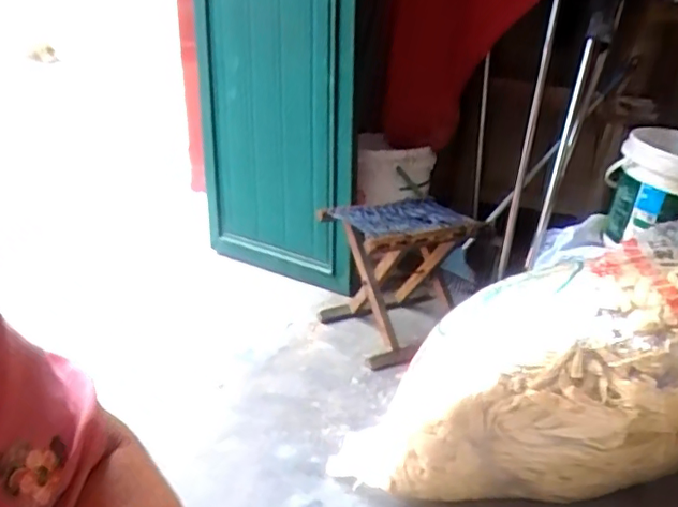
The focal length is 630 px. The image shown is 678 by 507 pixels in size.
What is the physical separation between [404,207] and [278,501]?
75.2 cm

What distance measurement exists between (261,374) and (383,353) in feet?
0.899

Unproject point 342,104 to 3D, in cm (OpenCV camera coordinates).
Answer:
(0.8, -33.1, 139.6)

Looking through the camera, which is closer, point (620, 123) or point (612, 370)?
point (612, 370)

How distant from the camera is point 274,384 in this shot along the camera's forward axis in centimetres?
125.3

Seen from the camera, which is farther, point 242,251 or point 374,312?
point 242,251

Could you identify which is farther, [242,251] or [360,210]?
[242,251]

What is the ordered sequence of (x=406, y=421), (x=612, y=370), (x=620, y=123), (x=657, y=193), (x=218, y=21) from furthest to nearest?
(x=620, y=123) > (x=218, y=21) > (x=657, y=193) > (x=406, y=421) > (x=612, y=370)

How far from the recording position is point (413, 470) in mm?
917

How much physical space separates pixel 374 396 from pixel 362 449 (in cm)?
18.2

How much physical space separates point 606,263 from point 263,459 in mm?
635

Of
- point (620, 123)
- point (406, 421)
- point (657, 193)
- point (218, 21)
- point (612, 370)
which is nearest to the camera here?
point (612, 370)

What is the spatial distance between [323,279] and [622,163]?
0.796 meters

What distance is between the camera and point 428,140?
5.574ft

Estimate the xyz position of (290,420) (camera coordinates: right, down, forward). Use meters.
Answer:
(-0.089, 0.306, 1.146)

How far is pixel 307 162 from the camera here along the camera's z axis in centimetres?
156.1

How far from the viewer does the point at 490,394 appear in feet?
2.791

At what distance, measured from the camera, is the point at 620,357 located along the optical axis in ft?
2.632

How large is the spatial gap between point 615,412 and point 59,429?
2.360 ft

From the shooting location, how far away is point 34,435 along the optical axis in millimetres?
254

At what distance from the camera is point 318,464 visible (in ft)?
3.429

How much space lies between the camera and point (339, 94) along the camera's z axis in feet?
4.570

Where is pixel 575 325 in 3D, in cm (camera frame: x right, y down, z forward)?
(33.2, 10.1, 88.3)
